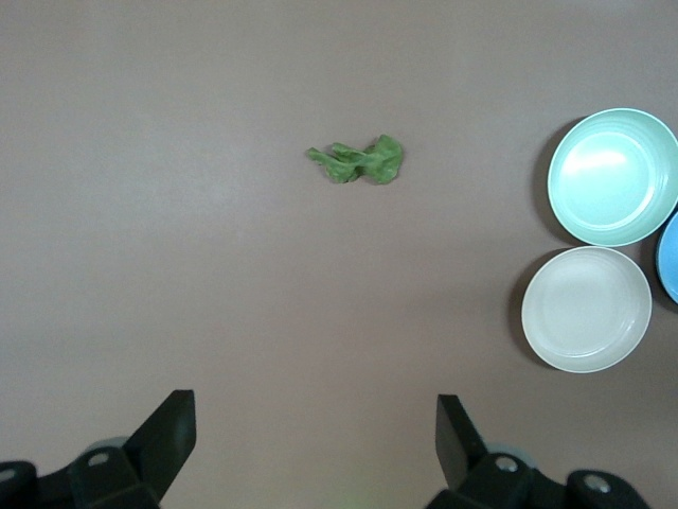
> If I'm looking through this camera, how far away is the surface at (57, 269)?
0.629 m
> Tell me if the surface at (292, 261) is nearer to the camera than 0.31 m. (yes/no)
no
